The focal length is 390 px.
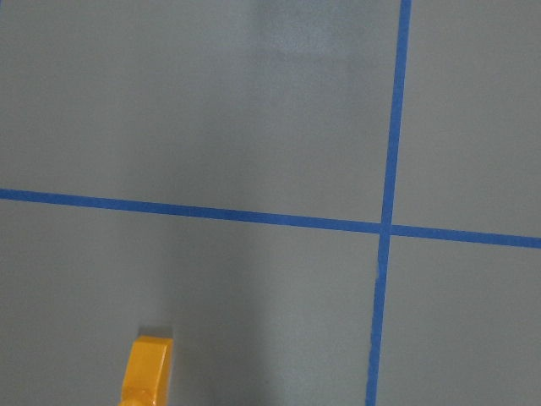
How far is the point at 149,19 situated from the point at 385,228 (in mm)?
301

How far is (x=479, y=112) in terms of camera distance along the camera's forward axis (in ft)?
1.20

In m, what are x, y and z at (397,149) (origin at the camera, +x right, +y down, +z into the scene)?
(0.118, -0.049, 0.367)

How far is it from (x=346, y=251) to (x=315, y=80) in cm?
16.4

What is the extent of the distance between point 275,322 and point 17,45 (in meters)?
0.37

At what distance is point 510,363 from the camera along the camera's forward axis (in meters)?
0.36

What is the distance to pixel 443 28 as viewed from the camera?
368mm

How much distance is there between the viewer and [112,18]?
37.8cm

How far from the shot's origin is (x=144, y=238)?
37.4cm

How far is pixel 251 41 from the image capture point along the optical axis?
37.4cm

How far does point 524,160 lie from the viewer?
36.4 centimetres

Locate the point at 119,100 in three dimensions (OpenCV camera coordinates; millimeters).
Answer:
(-146, -98, 376)

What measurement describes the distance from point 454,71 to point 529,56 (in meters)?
0.07

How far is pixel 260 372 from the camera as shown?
36.8 cm

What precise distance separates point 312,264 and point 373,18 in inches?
9.45

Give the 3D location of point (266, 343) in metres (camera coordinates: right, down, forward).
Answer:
(-0.005, 0.134, 0.368)

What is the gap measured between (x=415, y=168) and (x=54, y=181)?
1.131 feet

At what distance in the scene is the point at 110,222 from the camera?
37.5cm
